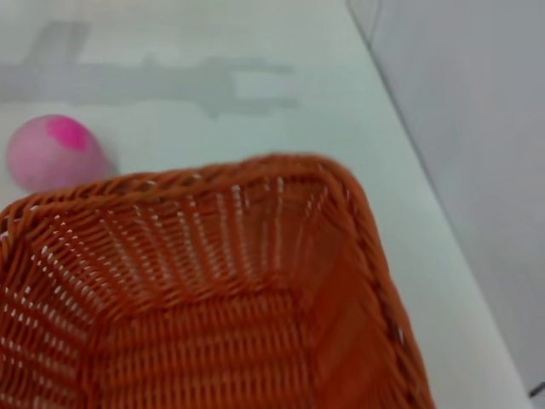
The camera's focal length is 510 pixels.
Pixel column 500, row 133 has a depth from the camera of 32cm.
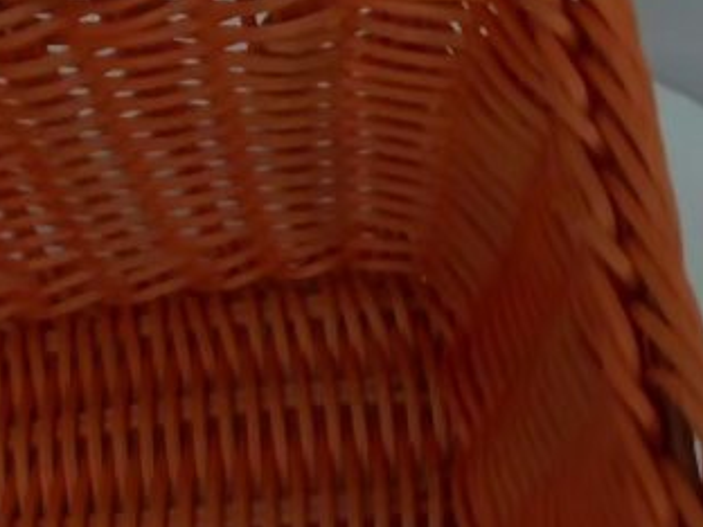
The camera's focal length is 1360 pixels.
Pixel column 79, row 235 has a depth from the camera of 29cm.
